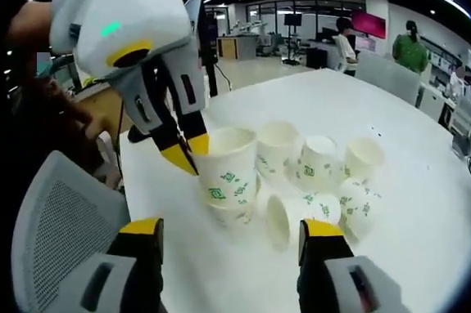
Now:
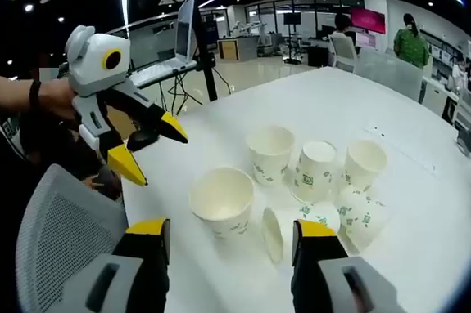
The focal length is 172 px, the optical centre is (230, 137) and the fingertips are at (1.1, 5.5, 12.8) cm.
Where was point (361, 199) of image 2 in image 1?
[360, 191]
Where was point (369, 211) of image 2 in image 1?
[368, 201]
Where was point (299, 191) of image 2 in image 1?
[301, 182]
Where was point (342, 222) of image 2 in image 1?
[343, 212]
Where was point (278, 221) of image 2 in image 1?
[284, 207]
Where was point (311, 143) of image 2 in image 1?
[313, 137]
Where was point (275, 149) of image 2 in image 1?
[279, 141]
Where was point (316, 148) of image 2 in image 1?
[318, 141]
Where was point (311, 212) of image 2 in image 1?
[314, 200]
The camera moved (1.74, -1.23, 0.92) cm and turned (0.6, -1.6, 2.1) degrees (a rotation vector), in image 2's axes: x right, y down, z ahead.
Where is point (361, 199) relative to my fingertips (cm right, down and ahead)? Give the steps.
In image 1: (360, 191)
Lens distortion: too large to triangulate
Depth by eye ~ 16.4 cm
Right of the camera ~ 17.1 cm
Down from the camera ~ 8.1 cm
From the fingertips = (right, down, depth) - fingertips = (17.1, 8.1, 16.4) - (1.1, 5.5, 12.8) = (16.0, 2.6, 3.6) cm
Between the fingers? no
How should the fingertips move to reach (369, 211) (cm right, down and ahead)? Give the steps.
In image 1: (368, 201)
Lens distortion: too large to triangulate
Depth by eye ~ 14.4 cm
Right of the camera ~ 17.1 cm
Down from the camera ~ 9.1 cm
From the fingertips = (right, down, depth) - fingertips = (17.1, 9.1, 14.4) - (1.1, 5.5, 12.8) = (16.0, 3.6, 1.6) cm
Between the fingers? no
